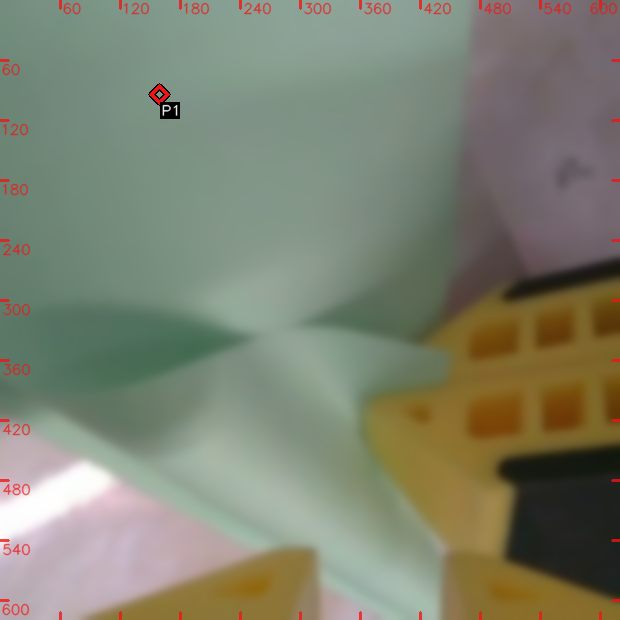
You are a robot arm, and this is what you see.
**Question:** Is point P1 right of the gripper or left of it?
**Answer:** left

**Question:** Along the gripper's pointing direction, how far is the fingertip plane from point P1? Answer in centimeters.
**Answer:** 4.8

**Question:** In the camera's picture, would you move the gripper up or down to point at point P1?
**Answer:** up

